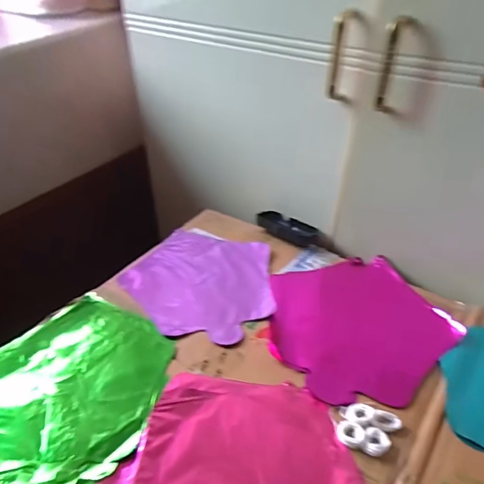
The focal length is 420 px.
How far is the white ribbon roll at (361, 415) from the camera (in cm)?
46.7
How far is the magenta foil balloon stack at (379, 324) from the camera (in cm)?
56.8
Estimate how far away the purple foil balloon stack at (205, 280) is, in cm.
64.4
